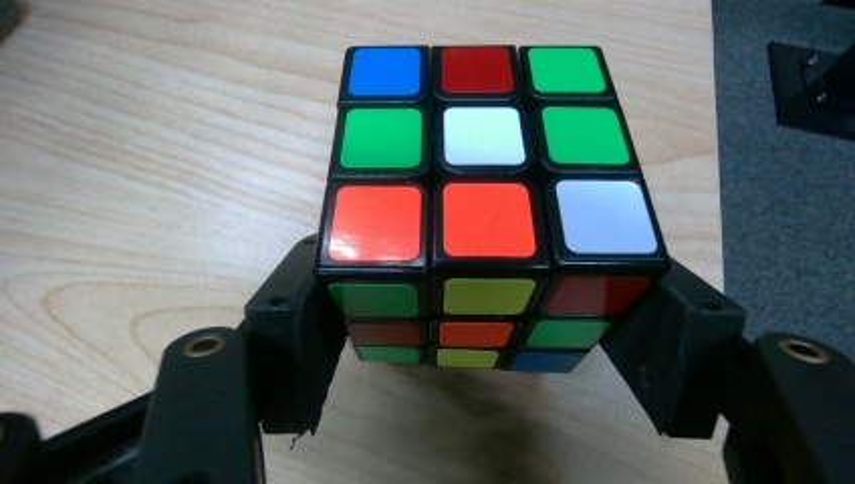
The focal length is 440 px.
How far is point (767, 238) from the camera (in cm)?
91.8
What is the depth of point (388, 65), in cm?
8.6
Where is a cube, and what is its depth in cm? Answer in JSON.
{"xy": [484, 192], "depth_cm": 7.1}
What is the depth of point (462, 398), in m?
0.12
